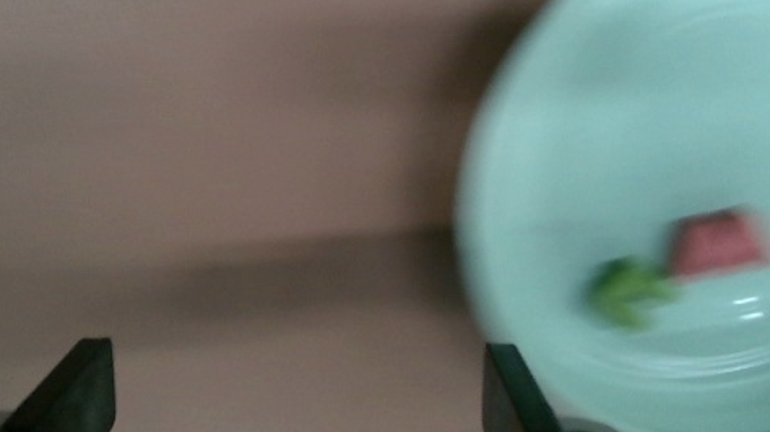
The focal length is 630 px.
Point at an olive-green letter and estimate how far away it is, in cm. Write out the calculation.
Position in the image: (629, 289)
Opposite edges: (605, 318), (652, 268)
Span in the image = sqrt((652 - 605)^2 + (318 - 268)^2) = 69 px
True span: about 2.5 cm
Depth = focal length * true span / span in the image = 630 * 2.5 / 69 = 22.8 cm
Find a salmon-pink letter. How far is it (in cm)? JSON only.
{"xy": [718, 241], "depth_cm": 22.9}
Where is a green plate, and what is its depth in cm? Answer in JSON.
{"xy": [731, 77], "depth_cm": 21.5}
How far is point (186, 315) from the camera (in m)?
0.237
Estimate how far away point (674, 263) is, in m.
0.233
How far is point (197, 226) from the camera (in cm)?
22.8
